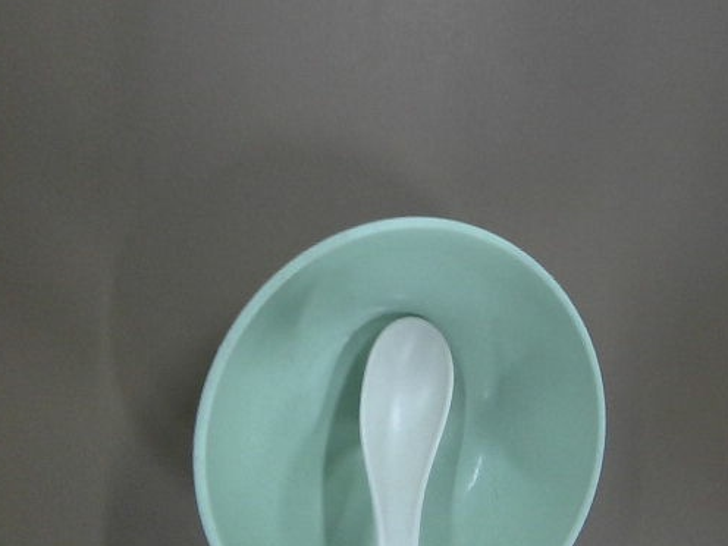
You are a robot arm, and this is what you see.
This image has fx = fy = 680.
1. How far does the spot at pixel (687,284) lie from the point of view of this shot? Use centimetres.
30.5 cm.
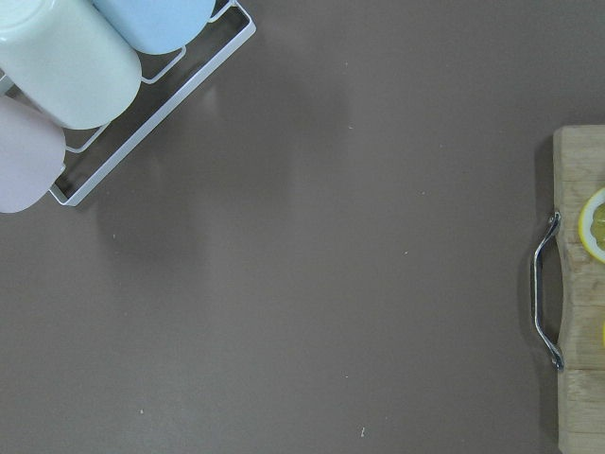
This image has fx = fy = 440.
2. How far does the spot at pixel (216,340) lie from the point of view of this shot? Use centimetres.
36.1 cm.
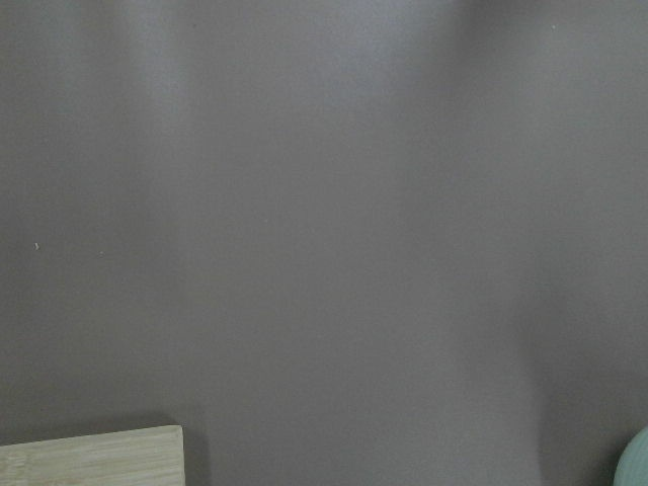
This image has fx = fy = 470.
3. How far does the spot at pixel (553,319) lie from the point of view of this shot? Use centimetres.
34.9 cm.
